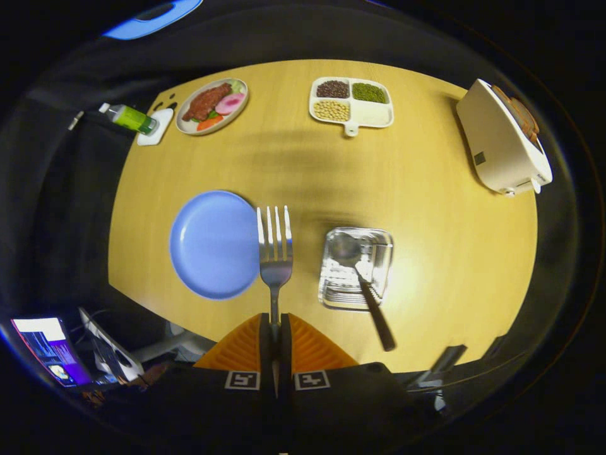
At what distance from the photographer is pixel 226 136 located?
0.377 meters

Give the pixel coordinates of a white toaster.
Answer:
(502, 146)

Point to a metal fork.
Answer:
(275, 249)

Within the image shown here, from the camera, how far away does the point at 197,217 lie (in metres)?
0.361

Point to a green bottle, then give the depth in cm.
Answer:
(132, 118), 32.8 cm

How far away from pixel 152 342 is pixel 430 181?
1771mm

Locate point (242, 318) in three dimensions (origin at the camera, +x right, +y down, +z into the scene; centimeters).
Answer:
(-11.1, 19.8, 34.6)

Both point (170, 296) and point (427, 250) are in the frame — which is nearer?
point (427, 250)

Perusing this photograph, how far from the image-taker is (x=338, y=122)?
0.317 metres

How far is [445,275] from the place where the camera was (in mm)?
276

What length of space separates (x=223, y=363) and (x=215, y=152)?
42.5 centimetres

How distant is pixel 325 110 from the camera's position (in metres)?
0.325

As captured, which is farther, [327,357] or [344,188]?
[344,188]

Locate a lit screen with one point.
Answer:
[51,350]

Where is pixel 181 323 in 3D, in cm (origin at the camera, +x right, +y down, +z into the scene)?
(-28.2, 26.3, 37.8)

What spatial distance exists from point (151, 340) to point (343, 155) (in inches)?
65.77

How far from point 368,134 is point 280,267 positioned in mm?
308

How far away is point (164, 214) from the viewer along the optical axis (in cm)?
39.4

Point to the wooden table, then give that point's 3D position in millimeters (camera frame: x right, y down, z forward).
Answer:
[436, 265], at (220, 66, 282)

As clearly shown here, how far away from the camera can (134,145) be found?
0.458m

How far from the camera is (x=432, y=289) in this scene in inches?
10.99

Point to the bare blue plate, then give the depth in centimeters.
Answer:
(213, 244), 35.6 centimeters

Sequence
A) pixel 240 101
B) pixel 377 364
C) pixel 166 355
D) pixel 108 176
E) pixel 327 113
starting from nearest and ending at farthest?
pixel 377 364 → pixel 327 113 → pixel 240 101 → pixel 108 176 → pixel 166 355
